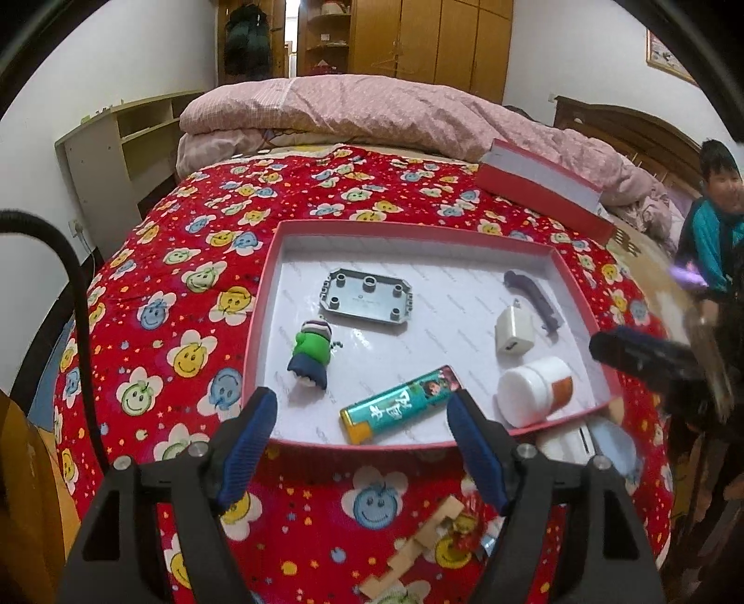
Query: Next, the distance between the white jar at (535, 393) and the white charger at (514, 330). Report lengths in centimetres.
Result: 5.6
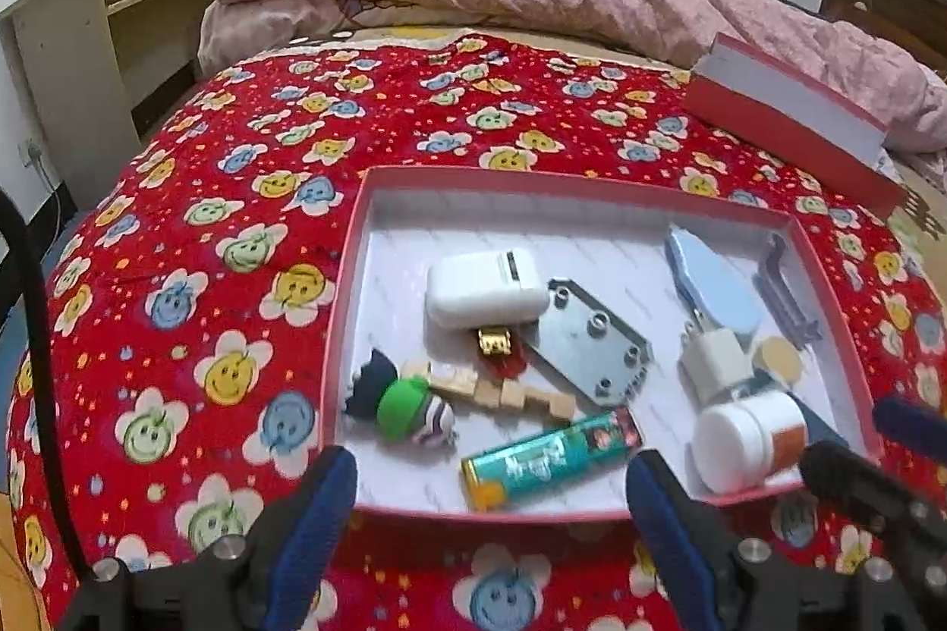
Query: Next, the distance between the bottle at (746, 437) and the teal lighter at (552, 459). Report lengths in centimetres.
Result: 8.3
